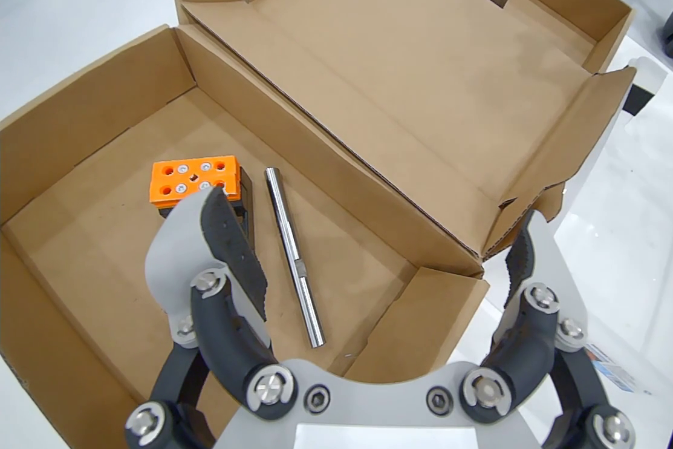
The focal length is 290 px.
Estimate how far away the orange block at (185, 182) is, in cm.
19.6
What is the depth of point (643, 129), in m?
0.382
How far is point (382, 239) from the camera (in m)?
0.256
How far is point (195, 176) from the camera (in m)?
0.201
